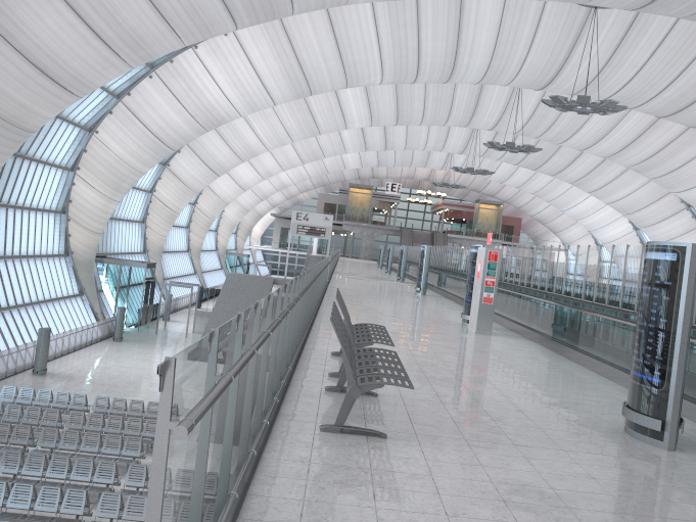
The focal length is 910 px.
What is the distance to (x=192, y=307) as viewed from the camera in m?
54.0

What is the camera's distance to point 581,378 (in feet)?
42.3

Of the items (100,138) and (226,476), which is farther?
(100,138)

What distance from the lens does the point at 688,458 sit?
25.6ft

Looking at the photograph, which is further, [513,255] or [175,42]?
[175,42]

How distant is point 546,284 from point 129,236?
43367 mm

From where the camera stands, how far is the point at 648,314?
27.7 feet

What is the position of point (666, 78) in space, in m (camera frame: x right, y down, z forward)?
(16.72, -9.59, 46.61)

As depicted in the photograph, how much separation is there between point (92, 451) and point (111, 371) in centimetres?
1578

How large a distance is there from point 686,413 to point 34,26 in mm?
24292

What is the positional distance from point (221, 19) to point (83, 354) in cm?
1858

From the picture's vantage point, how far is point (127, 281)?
2126 inches

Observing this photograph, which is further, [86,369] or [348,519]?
[86,369]

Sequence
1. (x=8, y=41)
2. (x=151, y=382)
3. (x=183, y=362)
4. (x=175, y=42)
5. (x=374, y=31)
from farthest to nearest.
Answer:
(x=374, y=31) > (x=151, y=382) > (x=175, y=42) > (x=8, y=41) > (x=183, y=362)

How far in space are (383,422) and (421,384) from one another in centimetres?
262

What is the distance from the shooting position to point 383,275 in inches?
2199

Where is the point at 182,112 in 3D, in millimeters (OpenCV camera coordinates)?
(-8591, -7715, 47556)

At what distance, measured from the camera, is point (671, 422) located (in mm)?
8022

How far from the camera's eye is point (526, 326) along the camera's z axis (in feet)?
65.0

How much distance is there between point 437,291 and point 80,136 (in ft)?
65.6

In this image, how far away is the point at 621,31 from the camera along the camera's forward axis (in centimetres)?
4390

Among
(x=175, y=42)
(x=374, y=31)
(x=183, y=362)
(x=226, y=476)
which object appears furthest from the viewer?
(x=374, y=31)

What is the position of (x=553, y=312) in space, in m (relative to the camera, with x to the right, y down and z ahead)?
(4.01, 1.00, 17.53)
